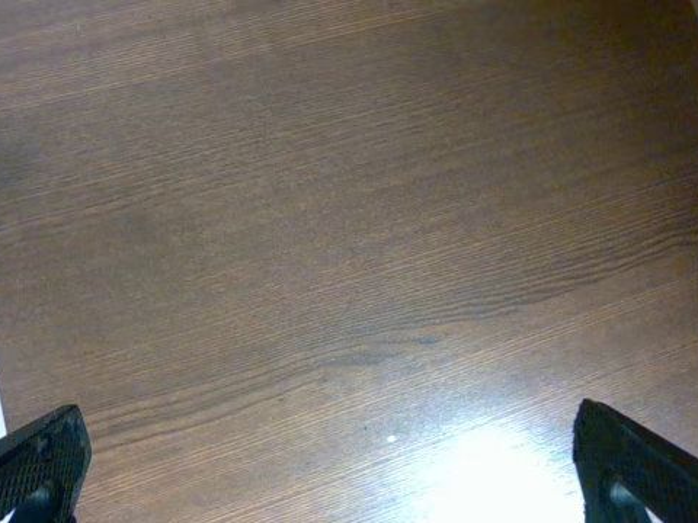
point (12,270) camera depth: 32.9 centimeters.
range to point (226,176): 37.4 centimeters.
depth to point (198,429): 34.2 centimeters.
point (310,163) camera range: 39.1 centimeters.
sensor-to-point (21,403) distance: 31.8 centimeters.
camera-to-point (277,163) distance: 38.4 centimeters.
